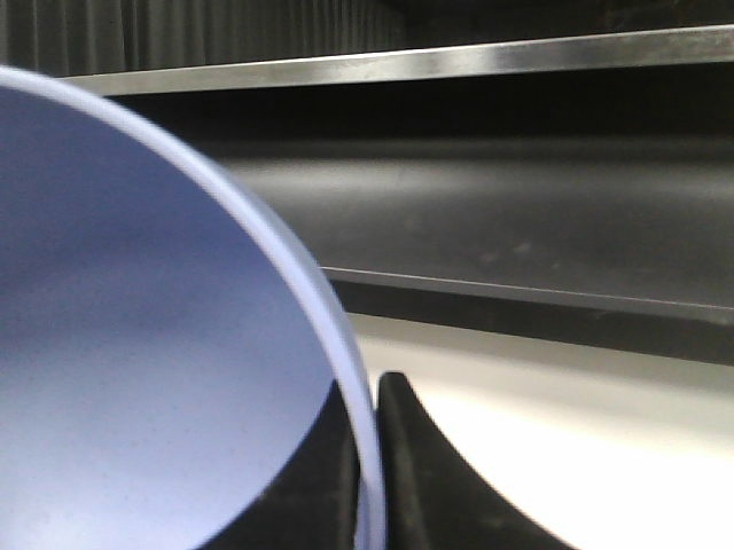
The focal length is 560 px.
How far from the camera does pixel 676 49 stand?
242 millimetres

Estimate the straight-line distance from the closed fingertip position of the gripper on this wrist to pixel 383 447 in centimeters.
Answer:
2.8

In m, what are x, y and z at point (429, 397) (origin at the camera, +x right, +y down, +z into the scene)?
(0.037, 0.086, 0.362)

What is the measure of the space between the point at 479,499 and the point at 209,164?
0.06 meters

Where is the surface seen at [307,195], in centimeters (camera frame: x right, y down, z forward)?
(-4.1, -4.3, 35.9)

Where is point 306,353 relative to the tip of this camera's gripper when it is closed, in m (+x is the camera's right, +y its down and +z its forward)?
(-0.016, -0.010, 0.018)

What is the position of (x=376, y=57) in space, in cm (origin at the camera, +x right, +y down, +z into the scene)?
(0.3, -10.9, 30.0)

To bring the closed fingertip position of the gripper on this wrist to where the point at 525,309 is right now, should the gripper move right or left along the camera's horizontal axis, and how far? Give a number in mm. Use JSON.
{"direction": "right", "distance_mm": 75}

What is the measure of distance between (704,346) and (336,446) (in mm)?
225

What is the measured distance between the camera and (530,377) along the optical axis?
338mm

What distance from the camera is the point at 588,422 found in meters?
0.33

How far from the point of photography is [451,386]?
1.170 ft

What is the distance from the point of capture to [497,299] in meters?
0.28

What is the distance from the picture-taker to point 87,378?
0.15 meters

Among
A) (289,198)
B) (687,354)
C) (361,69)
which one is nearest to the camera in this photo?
(687,354)

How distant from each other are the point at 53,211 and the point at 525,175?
0.24 metres

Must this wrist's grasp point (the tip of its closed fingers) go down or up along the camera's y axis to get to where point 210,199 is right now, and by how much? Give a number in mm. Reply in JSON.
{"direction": "up", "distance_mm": 46}

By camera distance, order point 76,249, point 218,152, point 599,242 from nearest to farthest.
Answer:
1. point 76,249
2. point 599,242
3. point 218,152

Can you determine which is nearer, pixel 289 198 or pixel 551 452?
pixel 551 452

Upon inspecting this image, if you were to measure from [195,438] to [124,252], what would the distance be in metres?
0.05

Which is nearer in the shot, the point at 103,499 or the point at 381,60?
the point at 103,499

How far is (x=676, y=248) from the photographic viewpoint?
27.0cm

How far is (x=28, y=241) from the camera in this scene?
0.14 metres

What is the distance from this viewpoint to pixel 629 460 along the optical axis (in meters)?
0.32

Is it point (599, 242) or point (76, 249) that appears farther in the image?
point (599, 242)

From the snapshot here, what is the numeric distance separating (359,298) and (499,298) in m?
0.08

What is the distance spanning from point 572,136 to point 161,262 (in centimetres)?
24.1
